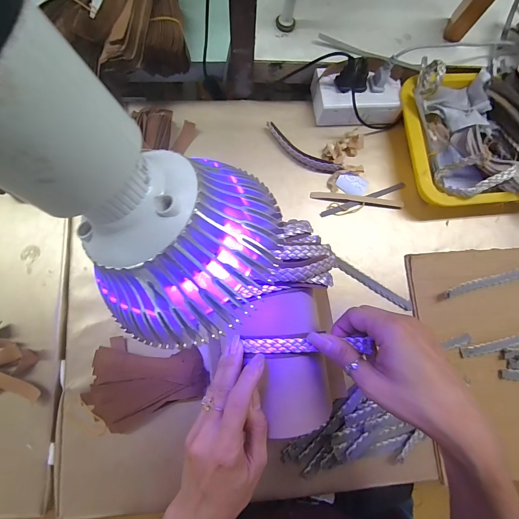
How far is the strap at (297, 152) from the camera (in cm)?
42.1
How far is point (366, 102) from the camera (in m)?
0.41
